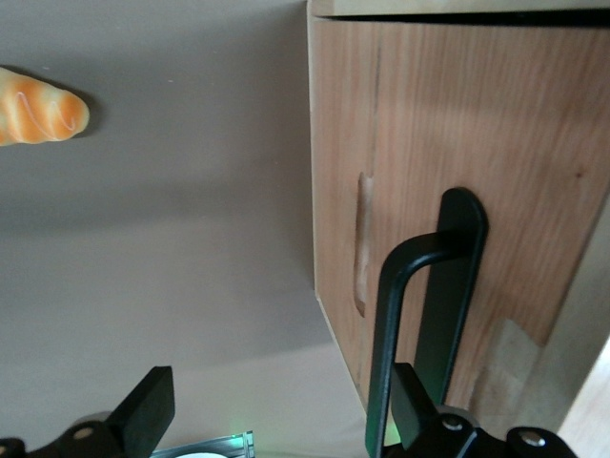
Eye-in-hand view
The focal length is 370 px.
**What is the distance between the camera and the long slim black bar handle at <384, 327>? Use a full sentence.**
From the lens, the long slim black bar handle at <384, 327> is about 16.5 centimetres away.

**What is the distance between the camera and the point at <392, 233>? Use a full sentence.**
From the lens, the point at <392, 233> is about 22.5 centimetres away.

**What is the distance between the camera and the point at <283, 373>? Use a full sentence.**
From the lens, the point at <283, 373> is about 55.9 centimetres away.

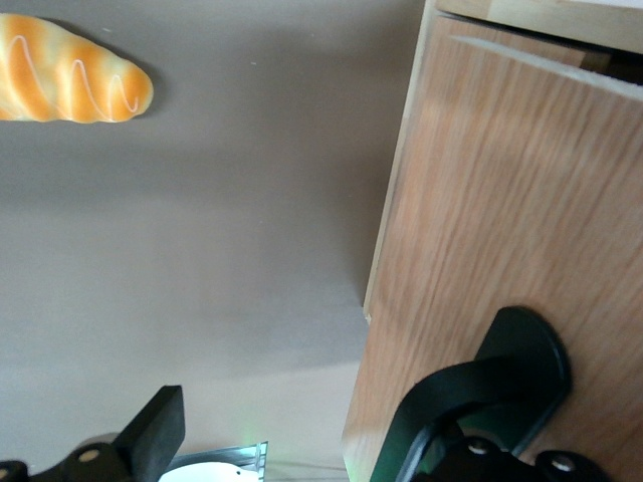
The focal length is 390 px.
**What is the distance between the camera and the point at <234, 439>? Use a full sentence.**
From the lens, the point at <234, 439> is about 58.1 centimetres away.

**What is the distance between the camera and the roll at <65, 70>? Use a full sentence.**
From the lens, the roll at <65, 70> is about 23.8 centimetres away.

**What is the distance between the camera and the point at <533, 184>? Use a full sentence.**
From the lens, the point at <533, 184> is about 13.9 centimetres away.

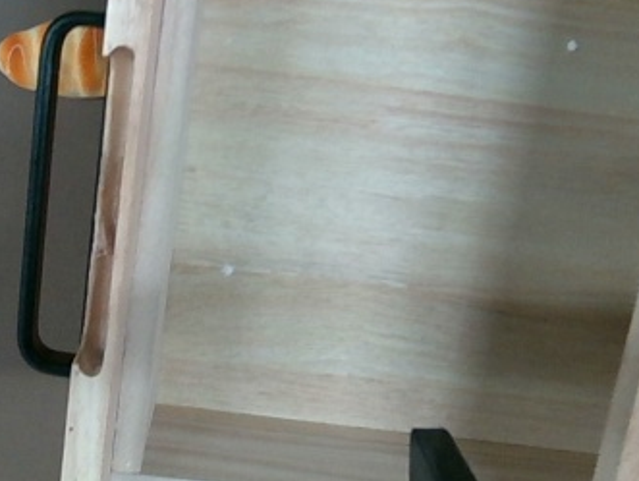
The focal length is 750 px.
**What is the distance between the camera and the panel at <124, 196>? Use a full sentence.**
From the lens, the panel at <124, 196> is about 28.7 centimetres away.

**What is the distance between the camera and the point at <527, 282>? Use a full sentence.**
From the lens, the point at <527, 282> is about 41.6 centimetres away.

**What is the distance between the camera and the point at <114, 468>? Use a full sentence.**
From the lens, the point at <114, 468> is about 34.7 centimetres away.

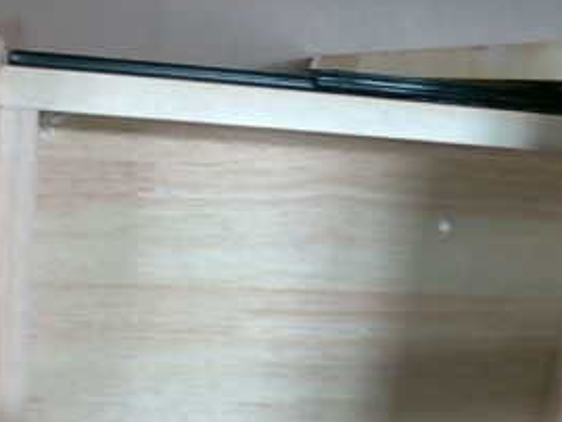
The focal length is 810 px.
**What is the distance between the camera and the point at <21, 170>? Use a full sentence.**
From the lens, the point at <21, 170> is about 26.3 centimetres away.

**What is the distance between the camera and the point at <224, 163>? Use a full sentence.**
From the lens, the point at <224, 163> is about 34.9 centimetres away.

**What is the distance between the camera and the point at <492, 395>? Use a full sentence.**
From the lens, the point at <492, 395> is about 41.1 centimetres away.

